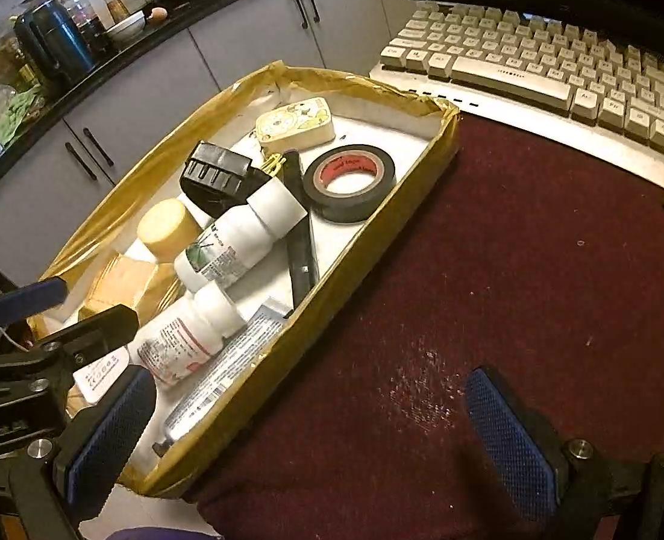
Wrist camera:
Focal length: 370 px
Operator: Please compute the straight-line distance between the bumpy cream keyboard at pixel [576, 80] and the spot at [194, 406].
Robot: Around 13.4 in
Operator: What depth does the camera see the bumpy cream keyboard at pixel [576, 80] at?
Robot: Around 8.6 in
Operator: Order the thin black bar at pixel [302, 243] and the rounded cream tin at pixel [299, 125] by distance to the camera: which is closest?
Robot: The thin black bar
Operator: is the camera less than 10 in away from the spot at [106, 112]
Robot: No
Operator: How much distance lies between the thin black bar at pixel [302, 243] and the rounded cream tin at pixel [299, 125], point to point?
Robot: Around 4.4 in
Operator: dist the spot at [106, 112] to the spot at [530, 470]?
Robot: Around 36.6 in
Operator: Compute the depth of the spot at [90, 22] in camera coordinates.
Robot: Around 25.8 in
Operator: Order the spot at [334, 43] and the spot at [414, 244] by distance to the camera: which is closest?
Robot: The spot at [414, 244]
